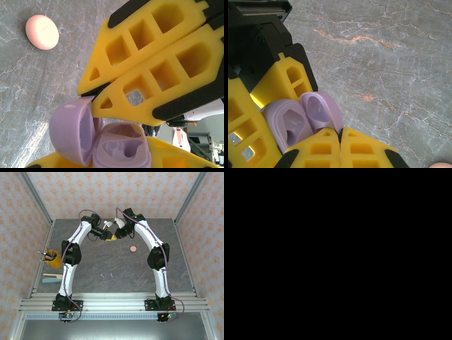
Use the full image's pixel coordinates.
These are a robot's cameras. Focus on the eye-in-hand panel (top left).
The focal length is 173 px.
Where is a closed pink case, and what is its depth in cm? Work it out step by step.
Location: (42, 31)
Edge pixels: (28, 39), (56, 25)
Size in pixels = sqrt((56 - 28)**2 + (39 - 25)**2) = 31 px
Actual size ~ 4.6 cm
Depth = focal length * actual size / size in pixels = 173 * 4.6 / 31 = 25.7 cm
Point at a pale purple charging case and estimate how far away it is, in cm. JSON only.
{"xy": [121, 163], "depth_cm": 5.3}
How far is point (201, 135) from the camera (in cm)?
319.7
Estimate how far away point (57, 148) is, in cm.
5.6
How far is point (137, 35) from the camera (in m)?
0.077
